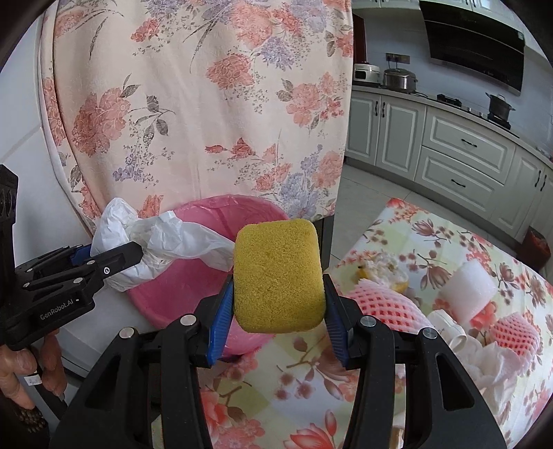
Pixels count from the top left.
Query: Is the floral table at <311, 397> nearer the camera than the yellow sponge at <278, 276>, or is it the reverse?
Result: The yellow sponge
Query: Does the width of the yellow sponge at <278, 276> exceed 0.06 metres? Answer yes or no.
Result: No
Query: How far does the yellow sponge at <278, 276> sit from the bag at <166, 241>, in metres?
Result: 0.079 metres
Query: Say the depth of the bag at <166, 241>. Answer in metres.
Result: 0.129 metres
